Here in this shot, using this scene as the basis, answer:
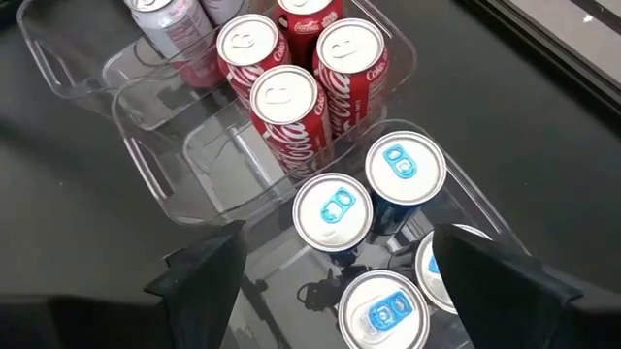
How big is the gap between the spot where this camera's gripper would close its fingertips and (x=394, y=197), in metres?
0.104

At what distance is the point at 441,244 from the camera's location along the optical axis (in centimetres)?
10.1

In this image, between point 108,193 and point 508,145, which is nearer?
point 508,145

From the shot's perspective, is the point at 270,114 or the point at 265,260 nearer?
the point at 270,114

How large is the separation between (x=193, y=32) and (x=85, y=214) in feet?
0.827

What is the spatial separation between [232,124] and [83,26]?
1.036ft

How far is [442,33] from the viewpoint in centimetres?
39.4

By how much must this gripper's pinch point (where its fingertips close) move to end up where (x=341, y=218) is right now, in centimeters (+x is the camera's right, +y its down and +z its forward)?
(0.9, 0.9, 9.5)

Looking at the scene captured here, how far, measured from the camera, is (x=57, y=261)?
0.363m

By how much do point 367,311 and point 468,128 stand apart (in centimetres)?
25.8

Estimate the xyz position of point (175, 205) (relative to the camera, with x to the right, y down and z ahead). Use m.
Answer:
(-0.116, 0.024, 0.269)

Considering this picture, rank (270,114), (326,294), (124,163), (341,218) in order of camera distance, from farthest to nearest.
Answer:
1. (124,163)
2. (326,294)
3. (270,114)
4. (341,218)

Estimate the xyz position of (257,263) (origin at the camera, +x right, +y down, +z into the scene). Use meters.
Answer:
(-0.056, 0.092, 0.333)

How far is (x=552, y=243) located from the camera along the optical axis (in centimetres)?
30.6

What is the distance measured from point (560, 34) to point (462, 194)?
231 millimetres

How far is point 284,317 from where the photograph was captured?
314 millimetres

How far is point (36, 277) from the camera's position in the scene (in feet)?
1.180

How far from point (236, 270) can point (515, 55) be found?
42.4 centimetres

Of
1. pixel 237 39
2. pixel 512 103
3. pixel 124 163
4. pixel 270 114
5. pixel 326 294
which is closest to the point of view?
pixel 270 114

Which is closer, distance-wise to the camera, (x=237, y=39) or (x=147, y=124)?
(x=237, y=39)

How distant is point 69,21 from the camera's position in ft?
1.598

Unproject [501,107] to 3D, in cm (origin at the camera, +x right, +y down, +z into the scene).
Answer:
(21.7, -7.9, 35.6)

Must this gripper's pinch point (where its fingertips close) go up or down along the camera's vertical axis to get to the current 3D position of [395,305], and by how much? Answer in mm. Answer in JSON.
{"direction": "down", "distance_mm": 57}

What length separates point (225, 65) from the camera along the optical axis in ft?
0.889

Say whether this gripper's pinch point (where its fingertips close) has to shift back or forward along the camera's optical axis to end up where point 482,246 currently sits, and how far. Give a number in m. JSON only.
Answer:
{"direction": "back", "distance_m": 0.026}

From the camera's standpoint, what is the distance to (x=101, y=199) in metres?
0.381

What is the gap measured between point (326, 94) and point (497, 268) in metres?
0.221
